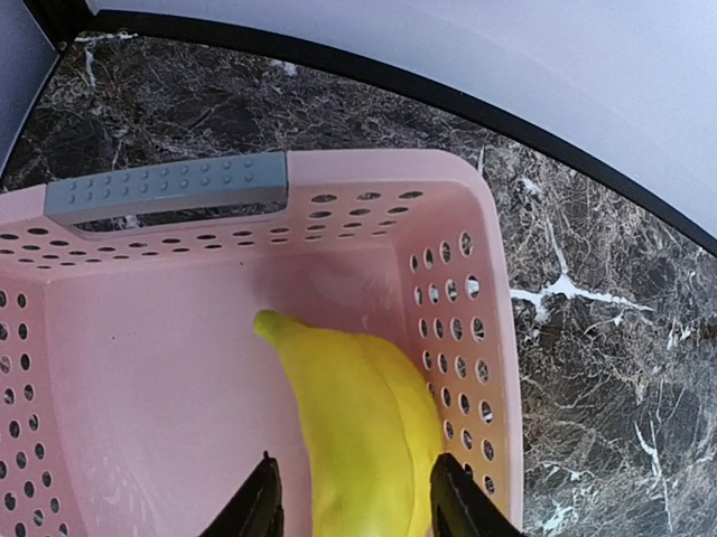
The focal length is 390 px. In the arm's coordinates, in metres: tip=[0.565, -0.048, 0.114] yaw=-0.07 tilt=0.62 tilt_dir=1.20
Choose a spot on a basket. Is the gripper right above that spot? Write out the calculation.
Basket: pixel (146, 403)
Where the gripper would land: (340, 446)
Error right in the image ~ -0.086 m
Error up in the image ~ 0.002 m
Image right, in the arm's axes = (cos(yaw), sin(yaw)) = (cos(-0.07), sin(-0.07)) = (0.998, -0.070)
Image up, in the arm's axes = (-sin(yaw), cos(yaw)) = (0.070, 0.998)
Move = error right * image right + error up * image up = -0.086 * (0.998, -0.070) + 0.002 * (0.070, 0.998) = (-0.086, 0.008) m
Target = tip + move = (0.565, -0.048) + (-0.086, 0.008) = (0.479, -0.040) m
Distance to move = sqrt((-0.086)**2 + 0.008**2) = 0.086 m
Lined up (within 0.02 m)? 0.086 >= 0.02, so no
